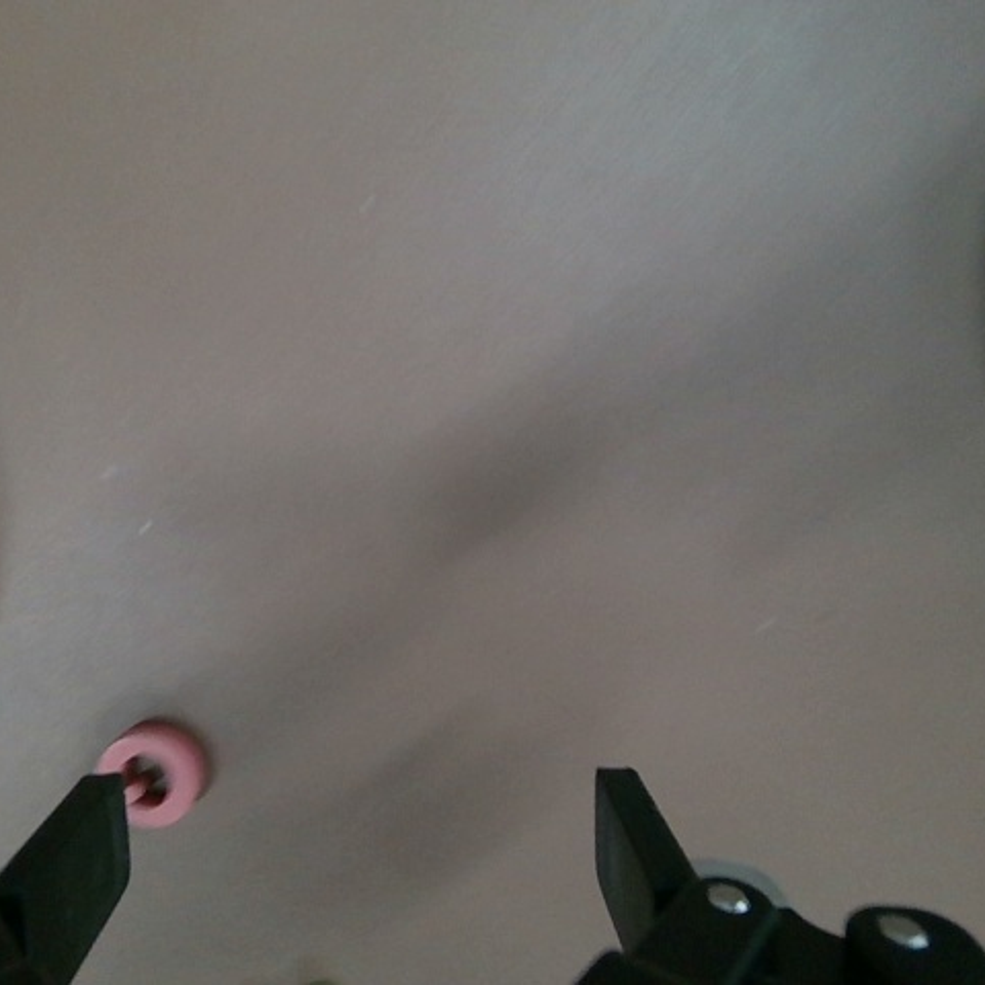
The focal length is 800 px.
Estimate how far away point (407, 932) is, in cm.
26.9
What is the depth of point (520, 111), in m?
0.225
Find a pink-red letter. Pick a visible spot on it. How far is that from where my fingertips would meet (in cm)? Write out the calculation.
Where the fingertips would meet: pixel (360, 784), depth ≈ 16.4 cm
Pink-red letter: pixel (154, 774), depth ≈ 26.4 cm
Forward = object depth − fingertip depth = 26.4 − 16.4 = 10.0 cm
Right of the fingertips ≈ -7.5 cm
Down from the fingertips ≈ 3.4 cm
Straight-line distance = √(forward² + right² + down²) = √(10.0² + (-7.5)² + 3.4²) = 13.0 cm
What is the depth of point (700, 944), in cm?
9.5
